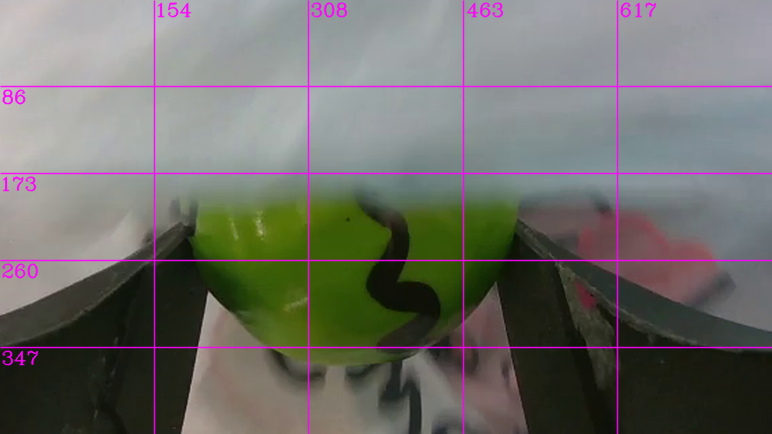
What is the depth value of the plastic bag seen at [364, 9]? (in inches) 8.2
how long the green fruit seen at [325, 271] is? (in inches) 2.7
